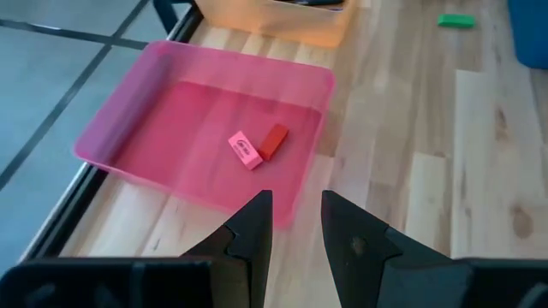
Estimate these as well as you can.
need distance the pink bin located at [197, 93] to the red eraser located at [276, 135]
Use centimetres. ~14.6 cm
